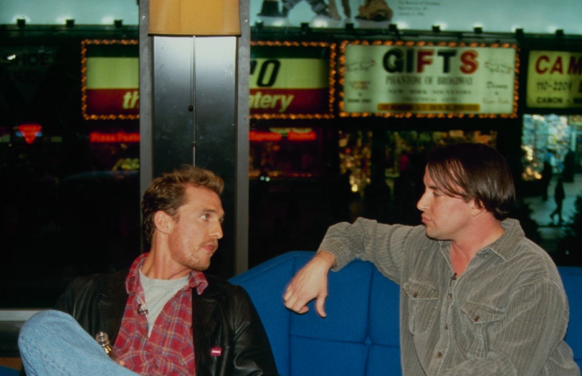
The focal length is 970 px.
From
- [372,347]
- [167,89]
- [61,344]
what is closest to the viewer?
[61,344]

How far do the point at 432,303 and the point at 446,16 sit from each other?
263 cm

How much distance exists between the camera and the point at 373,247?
9.42 ft

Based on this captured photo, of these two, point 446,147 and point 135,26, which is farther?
point 135,26

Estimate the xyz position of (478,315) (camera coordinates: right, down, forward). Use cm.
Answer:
(48, 33, 249)

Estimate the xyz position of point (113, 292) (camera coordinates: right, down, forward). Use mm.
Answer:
(-493, 291, 2686)

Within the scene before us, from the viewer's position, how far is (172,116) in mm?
4637

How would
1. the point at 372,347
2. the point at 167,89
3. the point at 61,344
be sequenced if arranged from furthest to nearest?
the point at 167,89, the point at 372,347, the point at 61,344

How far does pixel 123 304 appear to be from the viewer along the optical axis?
8.78 feet

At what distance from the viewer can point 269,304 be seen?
292cm

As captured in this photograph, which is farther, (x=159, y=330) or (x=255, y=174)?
(x=255, y=174)

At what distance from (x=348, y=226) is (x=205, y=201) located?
0.47 m

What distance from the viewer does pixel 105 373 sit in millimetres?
2259

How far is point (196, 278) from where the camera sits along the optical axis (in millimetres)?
2711

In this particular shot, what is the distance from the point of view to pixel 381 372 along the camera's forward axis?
9.34 feet

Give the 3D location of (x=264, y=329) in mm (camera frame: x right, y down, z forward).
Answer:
(-78, 414, 2837)

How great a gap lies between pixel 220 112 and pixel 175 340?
2154mm

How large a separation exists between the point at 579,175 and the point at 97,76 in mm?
2607

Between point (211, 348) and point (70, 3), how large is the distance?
2814 mm

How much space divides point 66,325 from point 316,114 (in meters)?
2.85

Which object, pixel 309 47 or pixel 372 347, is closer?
pixel 372 347

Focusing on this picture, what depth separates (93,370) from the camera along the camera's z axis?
2.26m

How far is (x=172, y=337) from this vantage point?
2.62 metres
